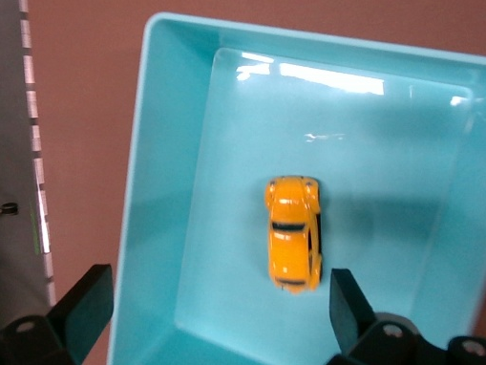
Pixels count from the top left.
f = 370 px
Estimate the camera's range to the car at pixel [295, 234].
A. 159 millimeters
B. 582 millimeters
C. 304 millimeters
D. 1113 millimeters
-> C
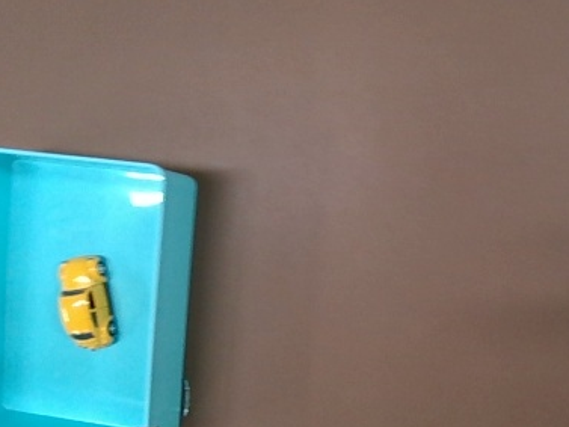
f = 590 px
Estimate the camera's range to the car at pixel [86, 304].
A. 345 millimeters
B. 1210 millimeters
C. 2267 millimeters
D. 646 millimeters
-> D
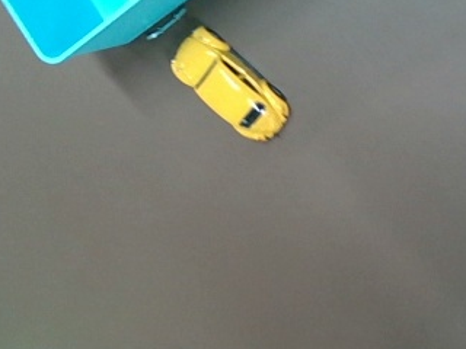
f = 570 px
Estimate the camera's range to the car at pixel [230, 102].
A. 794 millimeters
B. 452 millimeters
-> B
